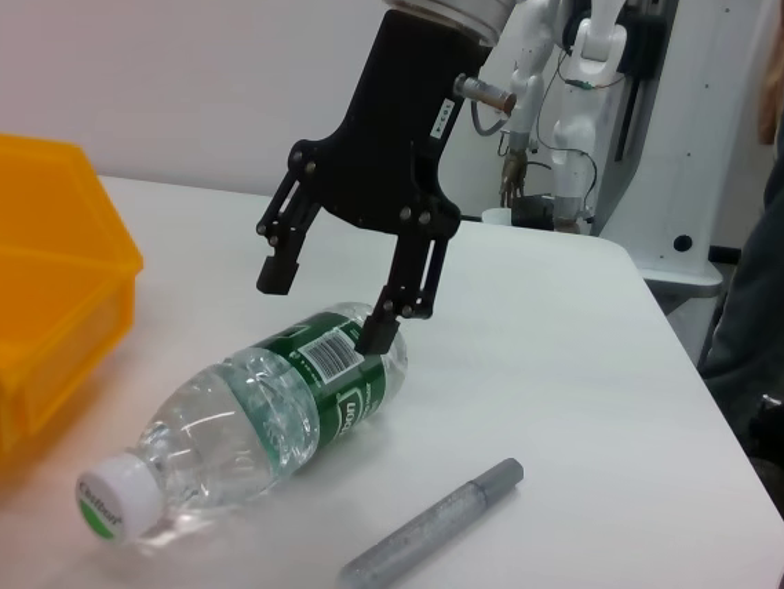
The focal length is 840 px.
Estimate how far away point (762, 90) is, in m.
2.36
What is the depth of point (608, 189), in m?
2.04
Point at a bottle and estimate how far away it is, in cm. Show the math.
Pixel: (254, 415)
Opposite edges: (206, 368), (276, 482)
Size in pixels = √((276 − 206)² + (482 − 368)²) = 134 px
Real size ≈ 5.7 cm
Distance = focal length × real size / size in pixels = 840 × 5.7 / 134 = 35.7 cm
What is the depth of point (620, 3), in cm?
176.4
